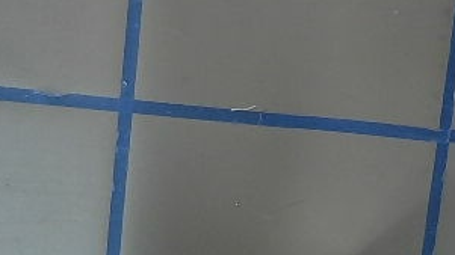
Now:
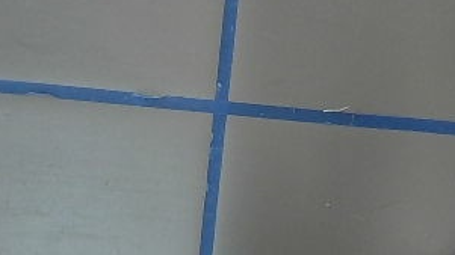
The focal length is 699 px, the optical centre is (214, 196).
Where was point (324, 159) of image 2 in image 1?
[232, 158]
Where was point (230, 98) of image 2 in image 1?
[136, 97]
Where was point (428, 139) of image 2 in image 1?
[335, 138]
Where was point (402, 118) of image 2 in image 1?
[309, 117]
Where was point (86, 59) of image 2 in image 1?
out of view
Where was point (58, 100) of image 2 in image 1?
out of view
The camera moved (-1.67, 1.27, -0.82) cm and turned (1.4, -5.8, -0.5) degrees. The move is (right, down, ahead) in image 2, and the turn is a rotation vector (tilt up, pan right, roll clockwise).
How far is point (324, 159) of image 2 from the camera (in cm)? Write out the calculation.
Match in image 1: (232, 158)
Lens distortion: small
Corrected for the turn = (232, 158) rotated by (-1.4, 5.8, 0.5) degrees = (303, 175)
Parallax in x = 303 - 324 = -21 px
Pixels from centre = 303 - 214 = 89 px
Depth = (focal length * move right - pixels from centre * move ahead) / parallax = (699 * (-1.67) - 89 * (-0.82)) / (-21) = (-1167.33 - (-72.98)) / (-21) = -1094.35 / (-21) = 52.1 cm
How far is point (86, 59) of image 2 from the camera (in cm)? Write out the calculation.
Match in image 1: out of view, so can't triangulate
Depth by eye ≈ 51.2 cm
